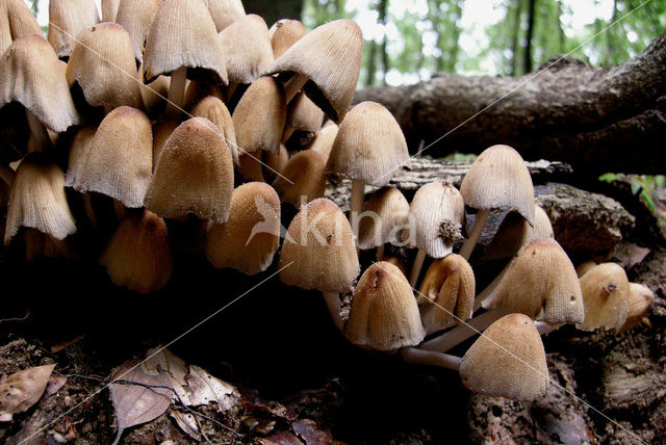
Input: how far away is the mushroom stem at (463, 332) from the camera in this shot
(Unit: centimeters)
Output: 22.5cm
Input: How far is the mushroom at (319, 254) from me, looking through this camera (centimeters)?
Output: 19.4cm
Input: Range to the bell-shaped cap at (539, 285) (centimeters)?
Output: 20.7cm
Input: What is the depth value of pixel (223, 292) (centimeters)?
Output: 23.7cm
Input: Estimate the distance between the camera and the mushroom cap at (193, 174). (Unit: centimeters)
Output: 18.8cm
